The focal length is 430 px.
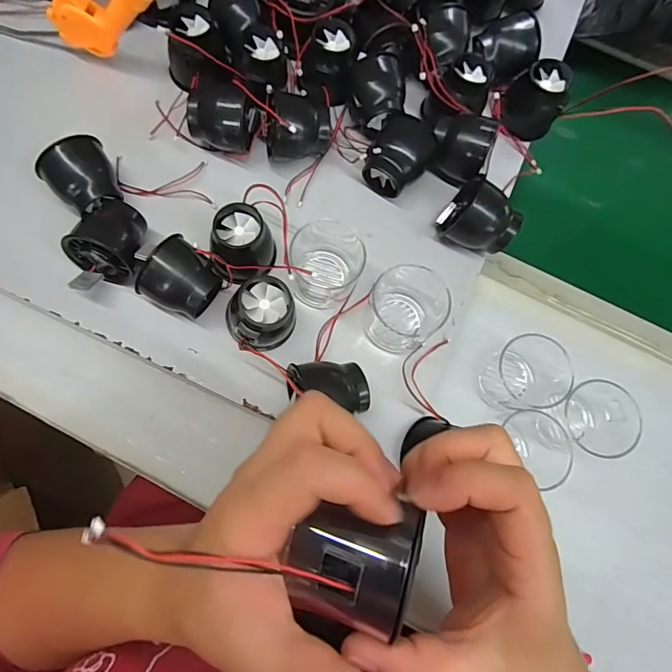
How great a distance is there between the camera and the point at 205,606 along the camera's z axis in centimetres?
17.0

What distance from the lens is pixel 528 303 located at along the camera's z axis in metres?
0.434

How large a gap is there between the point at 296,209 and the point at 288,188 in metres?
0.022

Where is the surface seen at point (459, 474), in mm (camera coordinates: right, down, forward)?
(49, 57, 185)

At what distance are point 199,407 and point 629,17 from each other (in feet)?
1.975

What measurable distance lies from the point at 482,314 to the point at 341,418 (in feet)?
0.923

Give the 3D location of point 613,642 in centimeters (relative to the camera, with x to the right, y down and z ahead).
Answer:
(21.8, 24.4, 36.7)

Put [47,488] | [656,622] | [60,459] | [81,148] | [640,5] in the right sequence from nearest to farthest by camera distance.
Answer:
[81,148]
[656,622]
[640,5]
[47,488]
[60,459]

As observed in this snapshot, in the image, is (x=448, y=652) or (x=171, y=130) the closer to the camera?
(x=448, y=652)

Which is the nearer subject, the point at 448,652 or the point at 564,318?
the point at 448,652

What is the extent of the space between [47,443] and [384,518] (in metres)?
0.794

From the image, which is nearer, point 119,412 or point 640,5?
point 119,412

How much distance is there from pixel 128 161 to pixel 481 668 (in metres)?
0.443

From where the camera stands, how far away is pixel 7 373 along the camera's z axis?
0.348 m

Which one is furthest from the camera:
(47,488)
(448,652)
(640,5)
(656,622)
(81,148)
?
(47,488)

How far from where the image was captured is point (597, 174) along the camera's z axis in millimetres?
1046

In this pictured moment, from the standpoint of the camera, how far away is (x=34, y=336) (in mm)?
357

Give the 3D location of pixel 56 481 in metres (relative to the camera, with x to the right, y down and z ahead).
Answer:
(-0.476, 0.244, 0.682)

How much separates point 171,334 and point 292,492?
23.7cm

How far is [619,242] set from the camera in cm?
110.2

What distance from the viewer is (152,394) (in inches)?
14.25

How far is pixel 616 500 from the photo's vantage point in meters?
0.389

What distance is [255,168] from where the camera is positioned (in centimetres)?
39.7
